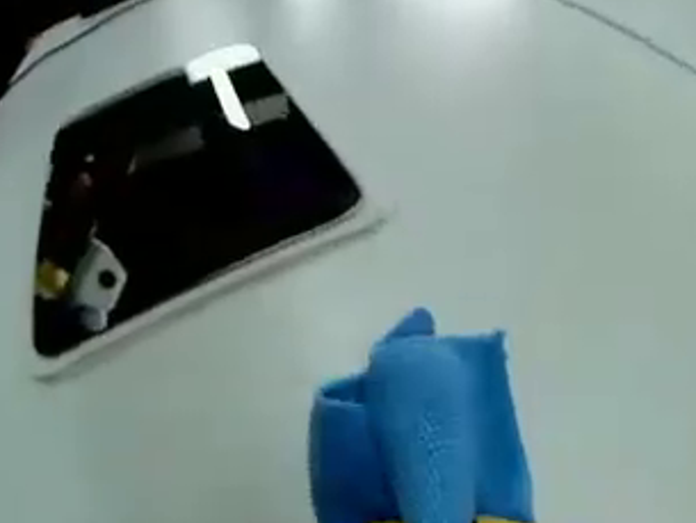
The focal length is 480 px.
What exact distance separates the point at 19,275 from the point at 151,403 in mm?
129

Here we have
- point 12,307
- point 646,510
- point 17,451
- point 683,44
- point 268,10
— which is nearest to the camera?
point 646,510

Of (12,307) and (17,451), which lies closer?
(17,451)

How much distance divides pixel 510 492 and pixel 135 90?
350 mm

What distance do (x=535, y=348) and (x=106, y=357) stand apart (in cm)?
15.9

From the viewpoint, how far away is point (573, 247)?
0.573ft

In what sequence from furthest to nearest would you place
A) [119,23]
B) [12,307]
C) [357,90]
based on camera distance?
[119,23] > [357,90] > [12,307]

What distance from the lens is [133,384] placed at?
16.1 centimetres

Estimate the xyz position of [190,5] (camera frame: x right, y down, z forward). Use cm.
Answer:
(-19.0, -29.5, 48.2)

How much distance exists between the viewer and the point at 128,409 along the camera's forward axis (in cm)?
15.4

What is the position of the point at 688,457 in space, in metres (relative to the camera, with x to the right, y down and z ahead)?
(0.103, 0.059, 0.112)

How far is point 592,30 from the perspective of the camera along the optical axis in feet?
1.077

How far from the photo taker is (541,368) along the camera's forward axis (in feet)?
0.468

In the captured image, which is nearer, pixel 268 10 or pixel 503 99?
pixel 503 99

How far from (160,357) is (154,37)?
386 millimetres

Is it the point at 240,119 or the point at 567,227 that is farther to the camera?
the point at 240,119

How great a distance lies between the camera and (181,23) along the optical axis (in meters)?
0.434

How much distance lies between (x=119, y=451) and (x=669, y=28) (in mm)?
513

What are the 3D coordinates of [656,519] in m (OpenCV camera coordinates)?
(0.086, 0.073, 0.103)

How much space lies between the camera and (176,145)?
255 mm

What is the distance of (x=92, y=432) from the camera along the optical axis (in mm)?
149

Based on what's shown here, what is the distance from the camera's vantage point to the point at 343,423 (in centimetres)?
11.9

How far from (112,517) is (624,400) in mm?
170
